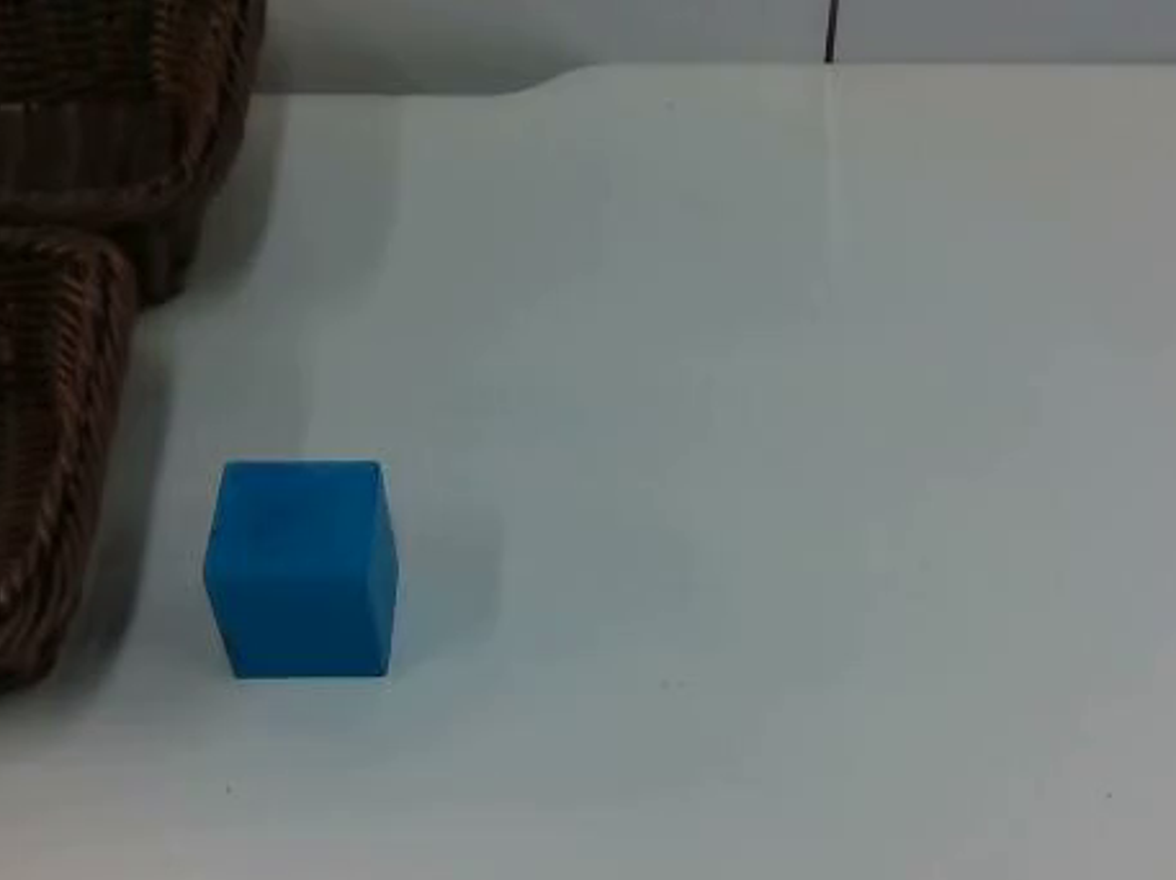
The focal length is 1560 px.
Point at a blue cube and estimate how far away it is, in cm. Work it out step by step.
Location: (302, 569)
Endpoints: (301, 461), (301, 678)
Apparent size = 678 - 461 = 217 px
Real size: about 6.8 cm
Depth = focal length * real size / apparent size = 1560 * 6.8 / 217 = 48.9 cm
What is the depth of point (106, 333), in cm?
51.0
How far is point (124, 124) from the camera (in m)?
0.68
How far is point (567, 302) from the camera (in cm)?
62.3
